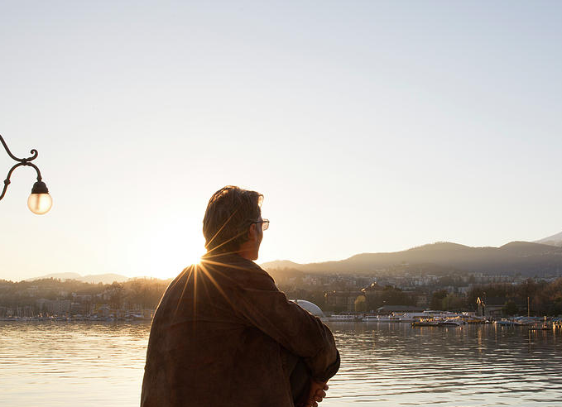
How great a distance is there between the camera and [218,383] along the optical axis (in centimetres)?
333

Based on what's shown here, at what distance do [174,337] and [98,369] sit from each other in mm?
52336

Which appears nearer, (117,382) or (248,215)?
(248,215)

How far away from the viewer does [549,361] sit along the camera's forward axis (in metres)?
55.3

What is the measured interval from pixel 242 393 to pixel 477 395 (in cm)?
3301

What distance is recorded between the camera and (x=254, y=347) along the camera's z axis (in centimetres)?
336

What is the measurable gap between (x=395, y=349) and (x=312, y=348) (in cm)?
7483

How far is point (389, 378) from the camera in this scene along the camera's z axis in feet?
143

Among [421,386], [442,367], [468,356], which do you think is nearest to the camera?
[421,386]

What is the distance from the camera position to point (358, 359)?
6085 centimetres

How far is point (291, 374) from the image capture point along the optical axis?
3.54 metres

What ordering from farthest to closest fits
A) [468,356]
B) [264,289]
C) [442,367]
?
[468,356] > [442,367] > [264,289]

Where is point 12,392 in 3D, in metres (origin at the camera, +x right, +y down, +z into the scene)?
(-14.08, 9.91, 37.39)

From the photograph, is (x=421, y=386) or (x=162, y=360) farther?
(x=421, y=386)

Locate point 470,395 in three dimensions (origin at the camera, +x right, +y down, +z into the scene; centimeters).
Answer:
(904, 919, 3376)

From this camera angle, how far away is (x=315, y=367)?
3.48 m

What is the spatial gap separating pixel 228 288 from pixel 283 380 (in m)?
0.52

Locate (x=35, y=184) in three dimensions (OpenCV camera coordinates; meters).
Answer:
(-3.23, -0.24, 9.45)

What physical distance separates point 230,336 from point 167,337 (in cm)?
32

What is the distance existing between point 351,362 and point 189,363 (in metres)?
55.7

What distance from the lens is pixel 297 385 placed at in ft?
11.7

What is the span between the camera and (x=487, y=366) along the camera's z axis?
51363 millimetres

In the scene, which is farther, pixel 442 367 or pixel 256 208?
pixel 442 367
